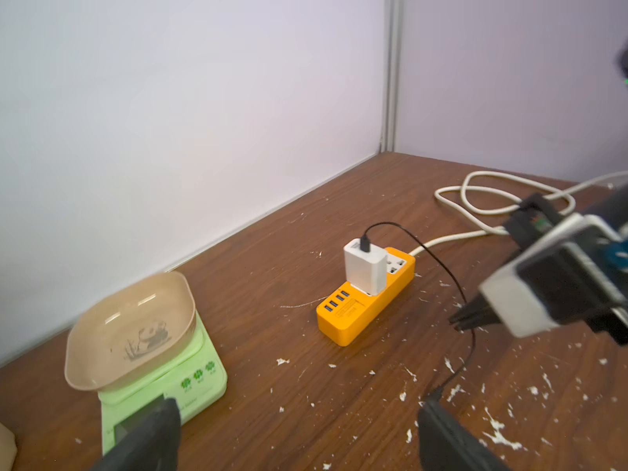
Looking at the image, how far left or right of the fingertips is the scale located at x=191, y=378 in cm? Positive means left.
11.8
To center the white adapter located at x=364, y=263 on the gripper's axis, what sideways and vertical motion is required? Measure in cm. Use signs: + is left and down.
(-8.2, 6.3)
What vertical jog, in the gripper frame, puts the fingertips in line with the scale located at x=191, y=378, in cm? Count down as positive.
16.3
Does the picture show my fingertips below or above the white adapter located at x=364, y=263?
below
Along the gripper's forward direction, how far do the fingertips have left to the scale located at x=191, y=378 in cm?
14.7
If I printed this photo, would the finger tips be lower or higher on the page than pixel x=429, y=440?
higher
